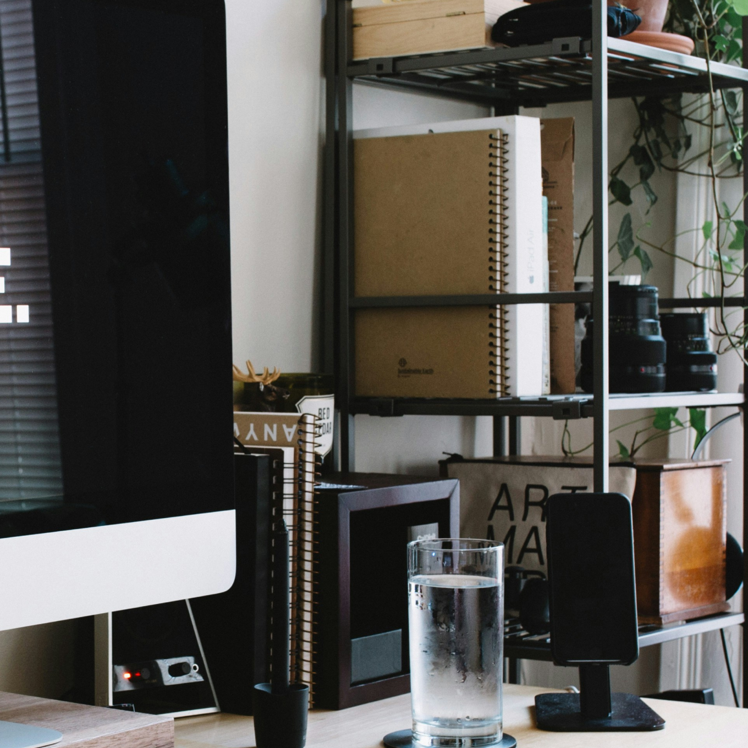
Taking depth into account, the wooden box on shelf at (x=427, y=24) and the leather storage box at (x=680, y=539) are 0.57 meters apart.
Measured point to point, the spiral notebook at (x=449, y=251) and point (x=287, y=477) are 0.39 meters apart.
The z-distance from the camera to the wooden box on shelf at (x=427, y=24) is 2.00 meters.
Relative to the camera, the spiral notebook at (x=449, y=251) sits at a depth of 2.00 meters.
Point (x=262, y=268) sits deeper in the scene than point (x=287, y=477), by 0.27 meters.
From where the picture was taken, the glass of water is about 1.57 meters away.
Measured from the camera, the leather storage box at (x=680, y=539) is 2.07 meters away.
